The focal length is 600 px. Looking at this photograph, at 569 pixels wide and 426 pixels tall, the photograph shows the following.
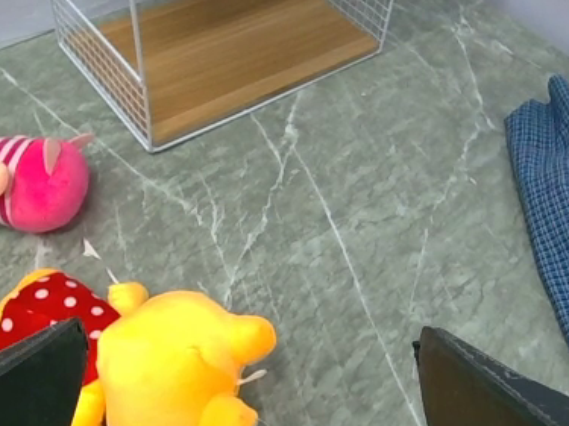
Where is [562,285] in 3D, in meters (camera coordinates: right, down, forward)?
(0.234, 0.062, 0.499)

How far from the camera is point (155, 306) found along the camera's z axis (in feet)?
1.258

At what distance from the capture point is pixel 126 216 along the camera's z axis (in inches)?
20.61

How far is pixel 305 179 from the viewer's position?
1.868 ft

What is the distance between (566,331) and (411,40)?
0.397 meters

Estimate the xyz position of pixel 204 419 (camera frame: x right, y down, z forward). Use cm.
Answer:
(-4.8, 12.4, 34.6)

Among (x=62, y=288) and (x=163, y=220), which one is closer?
(x=62, y=288)

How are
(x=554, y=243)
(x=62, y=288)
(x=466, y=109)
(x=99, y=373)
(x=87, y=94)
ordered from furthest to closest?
(x=466, y=109) > (x=87, y=94) > (x=554, y=243) > (x=62, y=288) > (x=99, y=373)

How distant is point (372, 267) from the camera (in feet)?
1.686

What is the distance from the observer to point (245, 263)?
50.4cm

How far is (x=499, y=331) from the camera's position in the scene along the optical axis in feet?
1.592

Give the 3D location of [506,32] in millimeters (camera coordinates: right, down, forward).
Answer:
(273, -221, 757)

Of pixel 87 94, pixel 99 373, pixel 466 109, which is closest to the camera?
pixel 99 373

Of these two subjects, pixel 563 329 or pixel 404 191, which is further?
pixel 404 191

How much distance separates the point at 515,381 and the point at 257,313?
0.380m

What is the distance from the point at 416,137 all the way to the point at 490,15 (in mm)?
263

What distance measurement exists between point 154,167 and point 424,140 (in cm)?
27.3

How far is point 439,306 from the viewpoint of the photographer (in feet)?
1.622

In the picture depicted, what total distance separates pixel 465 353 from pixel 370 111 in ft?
1.778

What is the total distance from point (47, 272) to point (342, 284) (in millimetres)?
233

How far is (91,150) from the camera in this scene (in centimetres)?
56.8

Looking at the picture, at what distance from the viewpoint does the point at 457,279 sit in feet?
1.688

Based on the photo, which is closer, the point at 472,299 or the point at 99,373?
the point at 99,373
